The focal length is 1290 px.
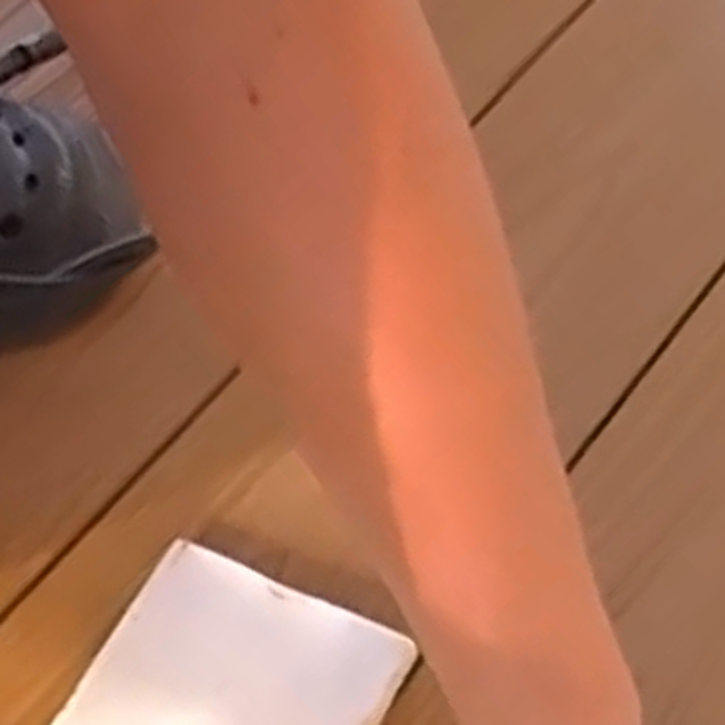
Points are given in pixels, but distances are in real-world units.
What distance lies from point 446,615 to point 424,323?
0.077m

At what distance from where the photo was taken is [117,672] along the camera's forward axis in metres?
0.469

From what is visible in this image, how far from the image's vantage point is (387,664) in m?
0.460

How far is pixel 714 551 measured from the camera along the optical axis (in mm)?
515

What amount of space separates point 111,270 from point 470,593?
0.232 m

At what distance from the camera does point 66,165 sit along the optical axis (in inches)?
21.94

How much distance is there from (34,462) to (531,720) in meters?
0.284

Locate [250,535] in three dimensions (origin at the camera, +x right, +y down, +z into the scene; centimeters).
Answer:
(-4.4, 6.9, 51.0)

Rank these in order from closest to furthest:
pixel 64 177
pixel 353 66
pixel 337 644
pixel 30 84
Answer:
pixel 353 66
pixel 337 644
pixel 64 177
pixel 30 84

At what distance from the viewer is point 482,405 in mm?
342

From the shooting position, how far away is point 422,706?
45.5 cm

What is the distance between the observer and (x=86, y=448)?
55.6 cm

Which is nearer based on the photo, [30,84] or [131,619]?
[131,619]

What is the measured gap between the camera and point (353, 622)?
1.543ft

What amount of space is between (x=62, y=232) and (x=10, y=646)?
0.547 ft

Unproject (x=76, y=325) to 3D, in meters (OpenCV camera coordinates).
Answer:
(-0.124, -0.015, 0.583)

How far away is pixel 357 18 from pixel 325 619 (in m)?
0.235

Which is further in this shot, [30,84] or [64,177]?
[30,84]

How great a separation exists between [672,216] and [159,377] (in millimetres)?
268

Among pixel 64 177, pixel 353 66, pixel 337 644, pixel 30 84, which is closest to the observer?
pixel 353 66

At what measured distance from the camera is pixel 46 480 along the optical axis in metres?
0.548

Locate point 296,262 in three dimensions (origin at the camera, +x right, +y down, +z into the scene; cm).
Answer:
(-1.6, -2.4, 32.1)
